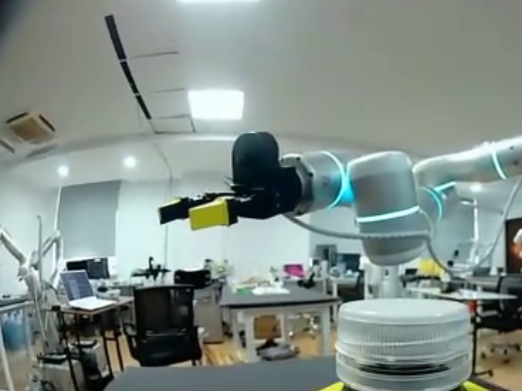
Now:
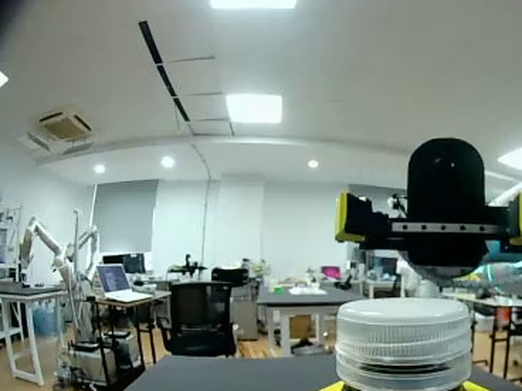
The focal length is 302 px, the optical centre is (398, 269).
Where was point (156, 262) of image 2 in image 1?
[120, 267]
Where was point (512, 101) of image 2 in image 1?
[477, 95]
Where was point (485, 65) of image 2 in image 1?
[450, 59]
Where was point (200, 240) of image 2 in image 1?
[163, 241]
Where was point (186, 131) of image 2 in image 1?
[148, 129]
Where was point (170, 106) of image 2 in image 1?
[133, 104]
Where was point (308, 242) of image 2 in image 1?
[270, 241]
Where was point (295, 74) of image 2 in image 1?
[258, 68]
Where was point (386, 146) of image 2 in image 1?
[348, 142]
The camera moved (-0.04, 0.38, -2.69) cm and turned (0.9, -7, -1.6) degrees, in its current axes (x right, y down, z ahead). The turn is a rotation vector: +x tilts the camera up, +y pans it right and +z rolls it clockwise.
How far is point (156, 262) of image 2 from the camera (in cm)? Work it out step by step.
Same point in image 1: (120, 267)
Lens distortion: too large to triangulate
Depth by eye ≈ 343.0 cm
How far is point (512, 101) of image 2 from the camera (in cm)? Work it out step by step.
Same point in image 1: (477, 95)
Lens distortion: too large to triangulate
Depth by eye ≈ 216.6 cm
